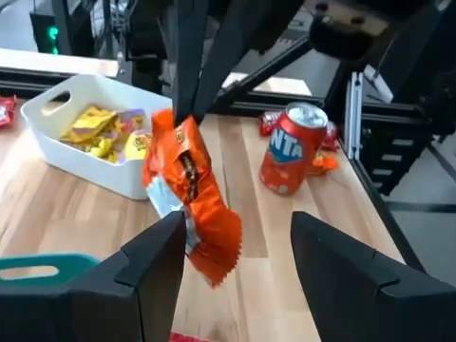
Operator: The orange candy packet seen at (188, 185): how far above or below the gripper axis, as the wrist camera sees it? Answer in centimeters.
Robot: up 1.4 cm
